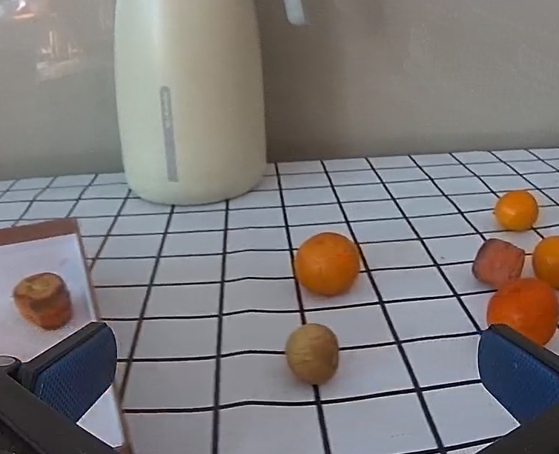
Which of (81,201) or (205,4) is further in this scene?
(81,201)

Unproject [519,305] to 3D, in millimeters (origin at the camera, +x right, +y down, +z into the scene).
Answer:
(119, 40, 256)

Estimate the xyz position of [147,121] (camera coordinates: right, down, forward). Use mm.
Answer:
(-109, -86, 442)

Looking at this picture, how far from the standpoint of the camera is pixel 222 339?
296 millimetres

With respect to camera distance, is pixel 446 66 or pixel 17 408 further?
pixel 446 66

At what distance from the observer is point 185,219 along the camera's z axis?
0.450 metres

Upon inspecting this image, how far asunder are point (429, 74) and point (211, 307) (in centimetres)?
38.7

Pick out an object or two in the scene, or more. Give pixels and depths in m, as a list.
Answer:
- bench (374, 424): 0.232 m

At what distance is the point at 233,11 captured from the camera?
17.00 inches

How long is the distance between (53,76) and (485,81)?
1.588 ft

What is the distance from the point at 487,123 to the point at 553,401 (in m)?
0.558

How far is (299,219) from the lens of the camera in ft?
1.445

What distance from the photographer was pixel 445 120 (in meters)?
0.597

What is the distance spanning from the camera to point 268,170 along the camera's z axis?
55.3 centimetres

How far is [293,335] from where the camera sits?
0.258m

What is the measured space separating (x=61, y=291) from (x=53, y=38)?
360 mm

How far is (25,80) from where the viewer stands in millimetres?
559

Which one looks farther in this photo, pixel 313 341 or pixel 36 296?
pixel 36 296
